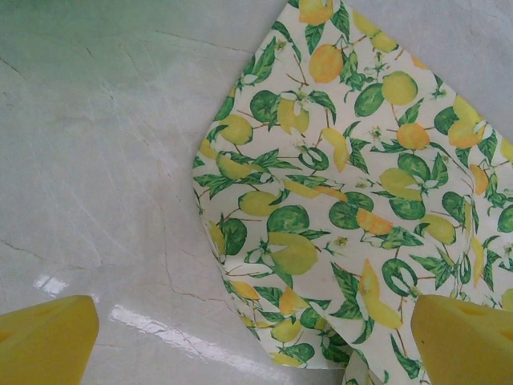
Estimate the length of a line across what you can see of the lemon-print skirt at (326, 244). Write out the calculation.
True size ≈ 21.9 cm
Edge pixels: (253, 334), (453, 90)
Apparent size = √((453 − 253)² + (334 − 90)²) = 315 px
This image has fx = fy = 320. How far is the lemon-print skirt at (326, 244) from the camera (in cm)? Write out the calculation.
Distance = focal length × true size / apparent size = 320 × 21.9 / 315 = 22.2 cm
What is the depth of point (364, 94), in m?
0.210
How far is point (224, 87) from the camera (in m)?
0.195
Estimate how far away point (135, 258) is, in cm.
19.9
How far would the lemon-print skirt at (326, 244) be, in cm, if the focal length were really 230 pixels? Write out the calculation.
Distance = focal length × true size / apparent size = 230 × 21.9 / 315 = 16.0 cm
